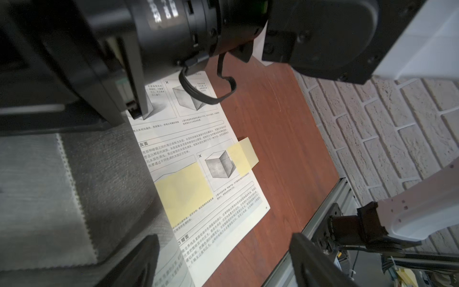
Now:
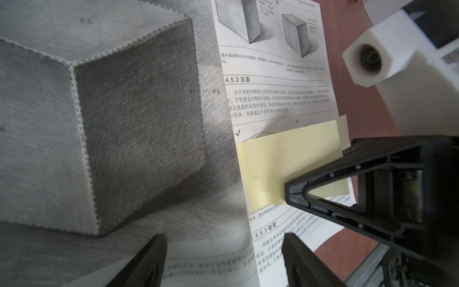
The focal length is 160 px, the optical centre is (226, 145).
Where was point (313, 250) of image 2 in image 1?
[236, 240]
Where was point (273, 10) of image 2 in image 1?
[164, 89]
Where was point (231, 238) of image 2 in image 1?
hidden
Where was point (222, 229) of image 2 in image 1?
hidden
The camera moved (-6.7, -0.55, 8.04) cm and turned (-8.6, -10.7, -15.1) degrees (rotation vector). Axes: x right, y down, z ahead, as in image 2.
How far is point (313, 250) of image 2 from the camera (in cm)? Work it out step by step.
Match in image 1: (236, 240)
Lens distortion: small, but non-square pixels can throw off triangulation
Depth ≈ 17.9 cm
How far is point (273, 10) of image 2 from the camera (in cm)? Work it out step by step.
Match in image 1: (164, 89)
Lens distortion: small, but non-square pixels can throw off triangulation
Depth ≈ 16.3 cm
